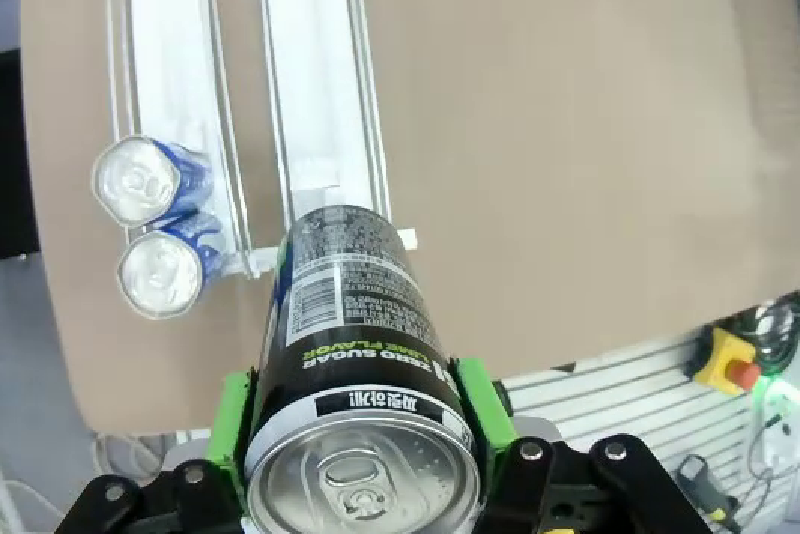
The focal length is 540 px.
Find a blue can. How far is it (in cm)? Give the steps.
Location: (164, 270)
Edge pixels: (156, 228), (193, 302)
Size in the image = sqrt((193 - 156)^2 + (302 - 228)^2) = 83 px
Physical size: about 4.8 cm
Depth = focal length * physical size / size in the image = 540 * 4.8 / 83 = 31.2 cm
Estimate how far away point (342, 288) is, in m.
0.152
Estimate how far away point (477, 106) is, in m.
0.449
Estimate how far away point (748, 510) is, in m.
0.692
